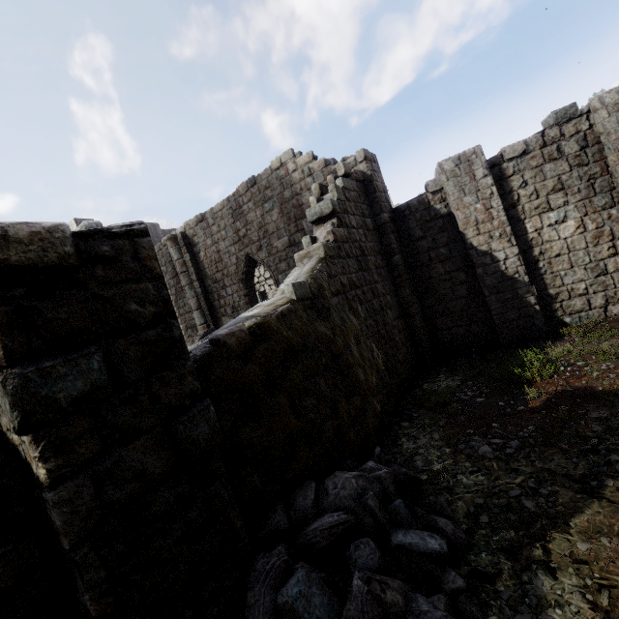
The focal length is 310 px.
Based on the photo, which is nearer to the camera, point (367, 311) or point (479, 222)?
point (367, 311)

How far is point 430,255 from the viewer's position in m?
10.9

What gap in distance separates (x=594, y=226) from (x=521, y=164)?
284 centimetres

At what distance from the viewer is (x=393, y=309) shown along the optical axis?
378 inches

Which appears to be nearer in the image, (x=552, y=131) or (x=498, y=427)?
(x=498, y=427)

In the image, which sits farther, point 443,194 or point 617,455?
point 443,194

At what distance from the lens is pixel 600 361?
6887mm

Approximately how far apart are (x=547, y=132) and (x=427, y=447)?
10087mm

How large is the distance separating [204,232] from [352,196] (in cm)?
854

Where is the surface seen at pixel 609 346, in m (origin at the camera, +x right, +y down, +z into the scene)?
(6.90, 0.86, 7.11)

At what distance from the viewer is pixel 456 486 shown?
4508 mm

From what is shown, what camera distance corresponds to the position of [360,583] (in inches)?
108

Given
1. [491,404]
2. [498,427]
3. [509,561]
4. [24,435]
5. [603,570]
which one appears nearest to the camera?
[24,435]

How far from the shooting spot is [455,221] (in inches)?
413

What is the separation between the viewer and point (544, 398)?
20.2ft

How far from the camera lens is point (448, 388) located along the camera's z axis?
322 inches

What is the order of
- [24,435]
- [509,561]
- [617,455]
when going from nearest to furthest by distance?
[24,435]
[509,561]
[617,455]

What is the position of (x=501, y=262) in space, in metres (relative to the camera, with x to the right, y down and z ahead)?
(6.14, -1.50, 9.90)

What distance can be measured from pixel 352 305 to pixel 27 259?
598 centimetres

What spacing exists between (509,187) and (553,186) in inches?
47.2

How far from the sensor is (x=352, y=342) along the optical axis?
6855mm

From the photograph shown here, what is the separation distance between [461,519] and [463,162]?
9.87 meters

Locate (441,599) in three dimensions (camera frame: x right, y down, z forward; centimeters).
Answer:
(117, 258, 275)
